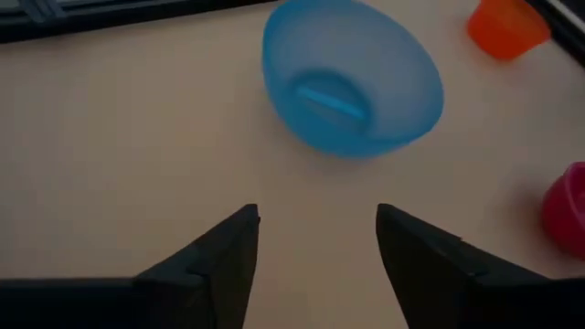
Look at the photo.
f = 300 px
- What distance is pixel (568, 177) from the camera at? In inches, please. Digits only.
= 11.7
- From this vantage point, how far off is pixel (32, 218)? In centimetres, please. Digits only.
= 19.3
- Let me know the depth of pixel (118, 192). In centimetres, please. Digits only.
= 21.6
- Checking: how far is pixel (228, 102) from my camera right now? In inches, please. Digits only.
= 11.1
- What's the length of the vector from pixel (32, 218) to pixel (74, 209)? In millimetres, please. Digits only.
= 23
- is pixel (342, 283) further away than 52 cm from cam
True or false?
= False.
